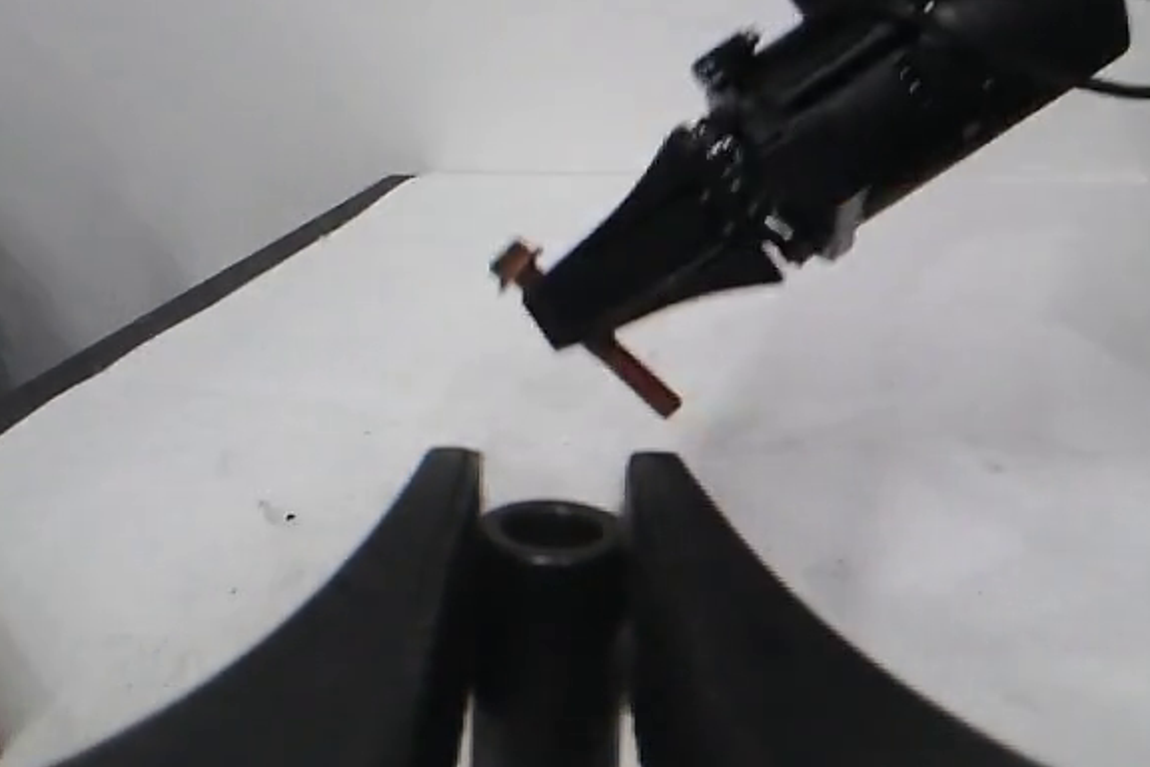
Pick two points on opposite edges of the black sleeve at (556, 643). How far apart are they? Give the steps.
Actual size: about 1.6 cm
Opposite edges: (479, 639), (624, 647)
Size in the image = sqrt((624 - 479)^2 + (647 - 639)^2) = 145 px
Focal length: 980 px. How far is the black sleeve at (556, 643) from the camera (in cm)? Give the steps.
Depth = focal length * actual size / size in the image = 980 * 1.6 / 145 = 10.8 cm
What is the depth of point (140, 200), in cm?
115.6
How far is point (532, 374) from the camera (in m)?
0.547
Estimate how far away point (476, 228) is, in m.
0.782
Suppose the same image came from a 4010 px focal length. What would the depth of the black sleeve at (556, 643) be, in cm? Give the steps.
Depth = focal length * actual size / size in the image = 4010 * 1.6 / 145 = 44.2 cm
